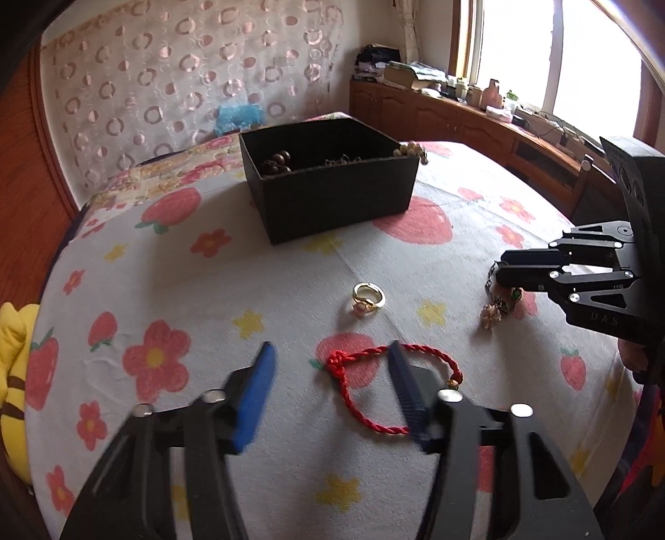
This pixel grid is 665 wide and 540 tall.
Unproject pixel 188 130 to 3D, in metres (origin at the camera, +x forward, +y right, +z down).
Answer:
(1.447, -1.077, -1.146)

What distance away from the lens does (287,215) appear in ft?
0.567

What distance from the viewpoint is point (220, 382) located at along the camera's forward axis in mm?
122

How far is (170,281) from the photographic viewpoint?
6.53 inches

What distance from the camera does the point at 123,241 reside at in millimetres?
199

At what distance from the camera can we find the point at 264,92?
4.994ft

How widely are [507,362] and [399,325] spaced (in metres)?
0.077

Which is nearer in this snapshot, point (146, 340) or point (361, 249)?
point (146, 340)

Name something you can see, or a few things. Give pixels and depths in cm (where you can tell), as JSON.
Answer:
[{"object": "gold ring", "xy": [368, 299]}, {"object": "black open box", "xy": [333, 195], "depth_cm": 17.6}, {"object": "yellow soft toy", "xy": [13, 374]}, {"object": "wooden cabinet", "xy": [478, 121], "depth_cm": 99.1}, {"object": "red cord bracelet", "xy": [362, 391]}, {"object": "bed cover", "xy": [208, 291], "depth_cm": 16.1}]

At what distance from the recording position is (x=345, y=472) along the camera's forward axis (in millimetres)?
95

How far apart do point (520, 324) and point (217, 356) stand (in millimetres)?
202

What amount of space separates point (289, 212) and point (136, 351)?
0.143 m

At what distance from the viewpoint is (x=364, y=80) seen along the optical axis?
1.621 m

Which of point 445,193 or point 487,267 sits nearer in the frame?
point 487,267

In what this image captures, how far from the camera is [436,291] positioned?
0.539ft

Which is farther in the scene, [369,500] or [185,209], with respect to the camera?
[185,209]

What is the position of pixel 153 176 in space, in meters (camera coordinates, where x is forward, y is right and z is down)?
(0.894, -0.828, -0.490)

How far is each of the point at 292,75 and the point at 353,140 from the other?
1927mm
